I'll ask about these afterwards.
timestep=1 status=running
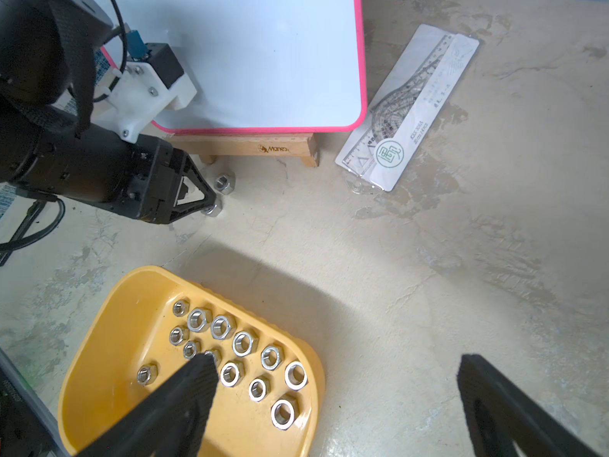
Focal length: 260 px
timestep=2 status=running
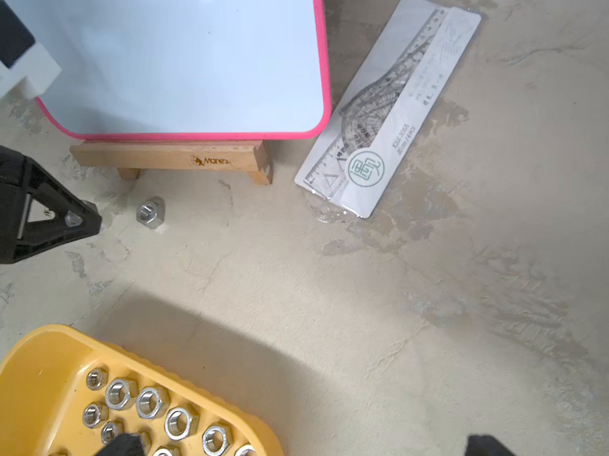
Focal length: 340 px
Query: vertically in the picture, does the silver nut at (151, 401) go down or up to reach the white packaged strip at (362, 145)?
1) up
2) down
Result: 1
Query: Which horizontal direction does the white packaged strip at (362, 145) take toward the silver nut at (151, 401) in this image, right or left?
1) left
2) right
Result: 1
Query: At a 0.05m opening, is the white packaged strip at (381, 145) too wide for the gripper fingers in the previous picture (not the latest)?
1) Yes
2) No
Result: 1
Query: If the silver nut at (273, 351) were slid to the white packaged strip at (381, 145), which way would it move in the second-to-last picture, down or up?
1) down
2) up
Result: 2
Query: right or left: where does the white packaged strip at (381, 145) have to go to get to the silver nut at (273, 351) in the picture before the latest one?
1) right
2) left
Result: 2
